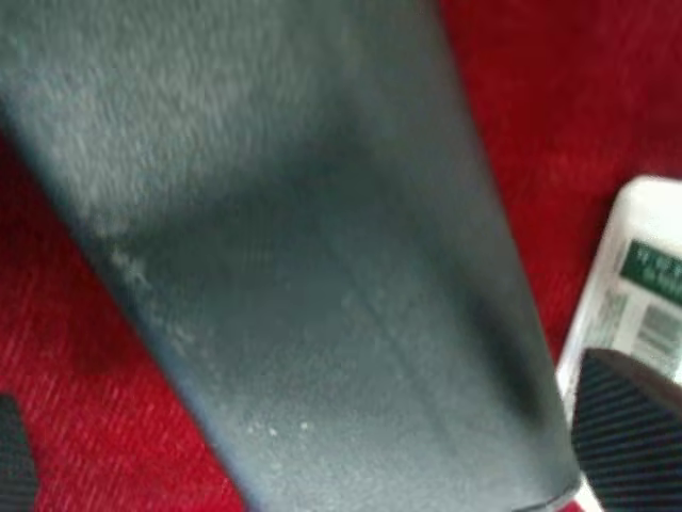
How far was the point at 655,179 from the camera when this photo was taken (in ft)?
0.508

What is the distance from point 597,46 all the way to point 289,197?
0.086 meters

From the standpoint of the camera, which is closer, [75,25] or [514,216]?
[75,25]

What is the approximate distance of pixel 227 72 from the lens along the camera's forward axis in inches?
3.99

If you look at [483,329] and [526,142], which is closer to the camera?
[483,329]

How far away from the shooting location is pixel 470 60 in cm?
14.1

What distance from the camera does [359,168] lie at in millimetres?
109

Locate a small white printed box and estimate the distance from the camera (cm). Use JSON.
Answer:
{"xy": [639, 287], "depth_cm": 14.5}

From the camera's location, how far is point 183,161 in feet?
0.347

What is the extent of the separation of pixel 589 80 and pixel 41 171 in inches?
4.60

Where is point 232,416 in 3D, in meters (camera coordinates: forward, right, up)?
(0.126, -0.022, -0.028)

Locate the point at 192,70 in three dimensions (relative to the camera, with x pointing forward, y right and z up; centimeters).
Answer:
(10.1, -2.4, 3.0)

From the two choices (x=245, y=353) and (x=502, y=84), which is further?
(x=502, y=84)

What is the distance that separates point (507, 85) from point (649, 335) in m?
0.062

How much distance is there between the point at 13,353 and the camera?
0.137 metres

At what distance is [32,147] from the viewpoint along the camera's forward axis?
10.6 centimetres

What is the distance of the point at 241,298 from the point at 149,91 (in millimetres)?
37

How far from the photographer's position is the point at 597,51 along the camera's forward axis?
0.489ft
